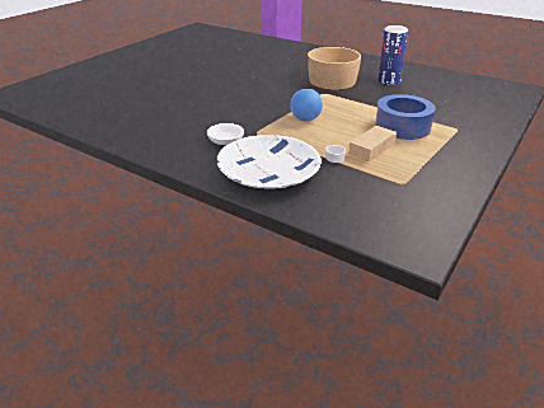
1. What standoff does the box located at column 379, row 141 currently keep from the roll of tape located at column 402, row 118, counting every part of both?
Roughly 0.021 meters
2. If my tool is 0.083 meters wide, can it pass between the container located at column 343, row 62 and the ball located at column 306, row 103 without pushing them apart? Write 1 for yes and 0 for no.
1
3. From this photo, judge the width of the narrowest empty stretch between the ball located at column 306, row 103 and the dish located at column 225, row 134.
Roughly 0.116 meters
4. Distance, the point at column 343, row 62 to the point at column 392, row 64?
Roughly 0.119 meters
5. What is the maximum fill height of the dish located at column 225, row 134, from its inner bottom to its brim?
Roughly 0.014 meters
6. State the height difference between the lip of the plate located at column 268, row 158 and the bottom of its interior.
Roughly 0.019 meters
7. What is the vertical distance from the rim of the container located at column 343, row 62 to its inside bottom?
Roughly 0.061 meters
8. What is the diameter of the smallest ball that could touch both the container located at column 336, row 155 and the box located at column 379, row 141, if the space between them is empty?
Roughly 0.012 meters
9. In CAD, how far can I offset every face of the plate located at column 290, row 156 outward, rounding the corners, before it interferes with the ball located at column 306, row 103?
Roughly 0.093 meters
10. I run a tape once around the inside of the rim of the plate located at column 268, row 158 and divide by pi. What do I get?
Roughly 0.170 meters
